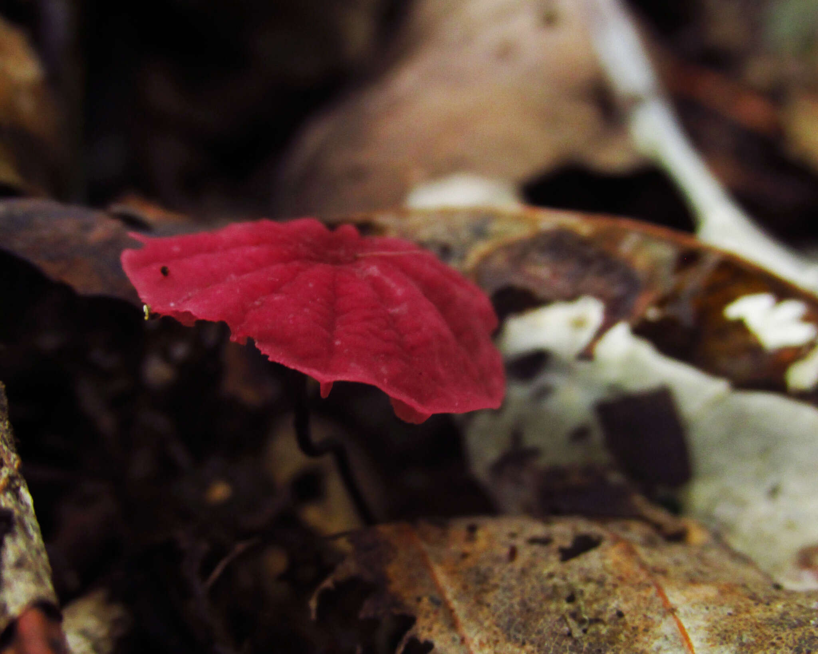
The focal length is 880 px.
What distance is the mushroom stem at <327, 448> from the camera at? Around 4.7 centimeters
How far is the red mushroom cap at <334, 306> to the mushroom stem at <327, 448>? Around 0.9 centimeters
What's the 3D distance the spot at pixel <432, 486> to the spot at pixel <664, 387>? Around 1.6 centimeters
What is the distance between the camera and the red mushroom cap at <334, 306>? Around 4.1 centimeters
